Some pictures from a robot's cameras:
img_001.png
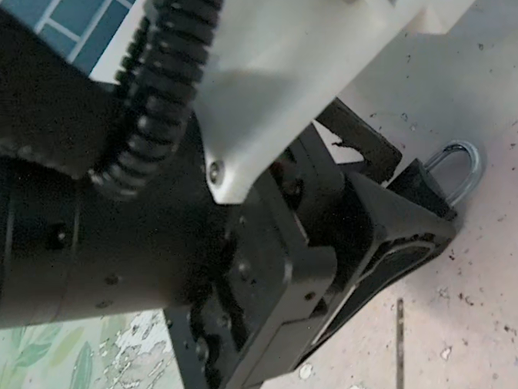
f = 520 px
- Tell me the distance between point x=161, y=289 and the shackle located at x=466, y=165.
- ~0.134 m
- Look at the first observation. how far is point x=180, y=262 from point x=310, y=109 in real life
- ~0.048 m
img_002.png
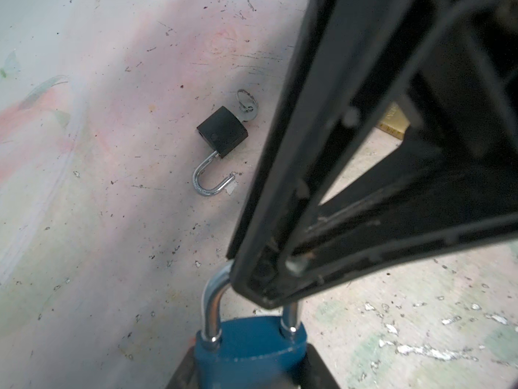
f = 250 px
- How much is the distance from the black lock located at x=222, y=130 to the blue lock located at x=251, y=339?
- ~0.152 m
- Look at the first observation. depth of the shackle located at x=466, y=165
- ~0.208 m
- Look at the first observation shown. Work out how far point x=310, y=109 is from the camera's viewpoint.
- ~0.120 m
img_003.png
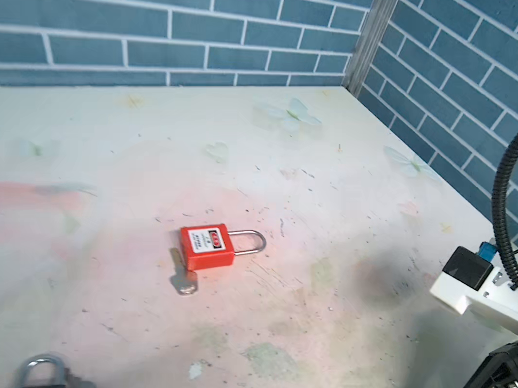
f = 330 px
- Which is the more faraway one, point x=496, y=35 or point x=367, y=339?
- point x=496, y=35
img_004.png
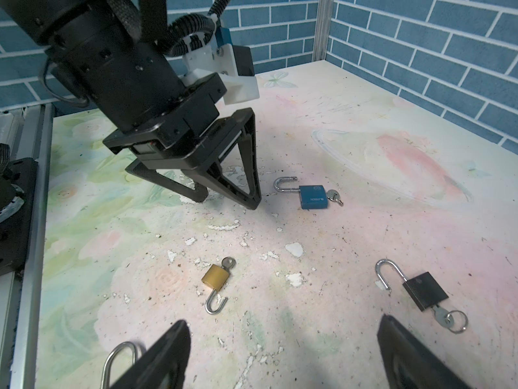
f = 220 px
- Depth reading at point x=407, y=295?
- ~0.213 m
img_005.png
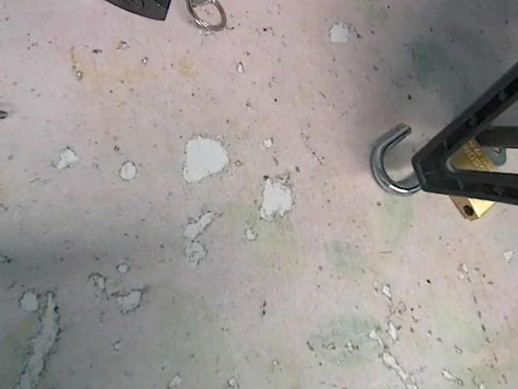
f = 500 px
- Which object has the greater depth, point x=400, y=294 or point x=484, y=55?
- point x=484, y=55
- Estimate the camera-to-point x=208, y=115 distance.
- ~0.220 m
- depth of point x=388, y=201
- ~0.240 m
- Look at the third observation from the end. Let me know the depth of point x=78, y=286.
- ~0.290 m
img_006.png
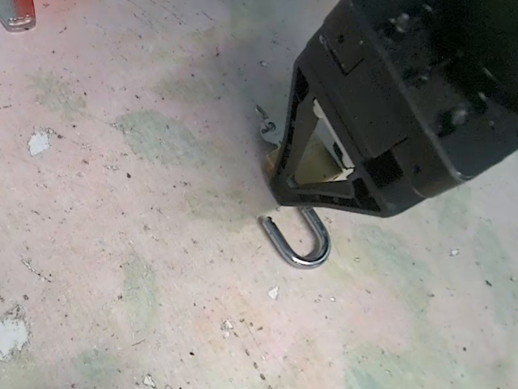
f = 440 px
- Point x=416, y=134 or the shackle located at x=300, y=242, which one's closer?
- point x=416, y=134
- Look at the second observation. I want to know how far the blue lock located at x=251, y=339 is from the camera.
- ~0.081 m
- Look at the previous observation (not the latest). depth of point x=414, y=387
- ~0.219 m
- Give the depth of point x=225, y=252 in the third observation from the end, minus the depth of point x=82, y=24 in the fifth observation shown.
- 0.047 m
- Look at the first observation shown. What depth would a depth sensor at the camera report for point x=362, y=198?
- ~0.138 m
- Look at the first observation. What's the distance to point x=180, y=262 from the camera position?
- ~0.138 m
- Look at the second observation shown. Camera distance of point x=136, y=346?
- ~0.158 m
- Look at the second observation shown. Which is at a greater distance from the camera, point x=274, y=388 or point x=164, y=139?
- point x=164, y=139
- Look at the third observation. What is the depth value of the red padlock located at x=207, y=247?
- ~0.322 m
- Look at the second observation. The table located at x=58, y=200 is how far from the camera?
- ~0.204 m
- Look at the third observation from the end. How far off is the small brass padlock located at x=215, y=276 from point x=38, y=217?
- ~0.254 m
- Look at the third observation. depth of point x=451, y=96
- ~0.623 m
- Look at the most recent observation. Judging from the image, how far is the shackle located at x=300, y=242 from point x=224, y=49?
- ~0.121 m
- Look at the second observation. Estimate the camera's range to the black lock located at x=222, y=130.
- ~0.199 m
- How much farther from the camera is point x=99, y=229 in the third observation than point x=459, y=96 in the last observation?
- 0.170 m
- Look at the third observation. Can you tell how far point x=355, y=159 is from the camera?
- ~0.550 m
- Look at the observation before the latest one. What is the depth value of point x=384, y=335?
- ~0.221 m
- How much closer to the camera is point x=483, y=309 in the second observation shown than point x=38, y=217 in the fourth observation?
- 0.160 m
